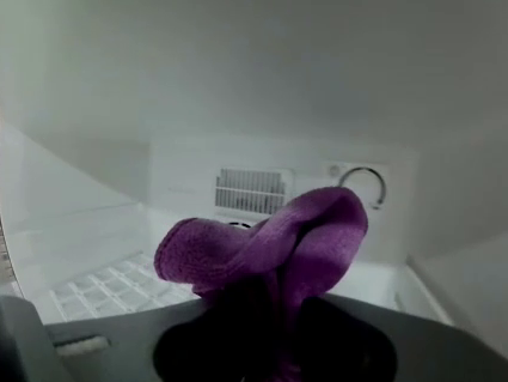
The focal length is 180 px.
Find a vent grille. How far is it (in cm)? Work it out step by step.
Location: (255, 192)
Endpoints: (252, 213), (253, 170)
Size in the image = √((253 − 252)² + (213 − 170)²) = 43 px
Actual size ≈ 4.4 cm
Depth = focal length × actual size / size in the image = 180 × 4.4 / 43 = 18.4 cm
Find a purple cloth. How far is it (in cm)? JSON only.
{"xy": [255, 255], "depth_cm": 8.2}
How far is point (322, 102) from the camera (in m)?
0.141
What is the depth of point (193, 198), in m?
0.202
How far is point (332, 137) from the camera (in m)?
0.147
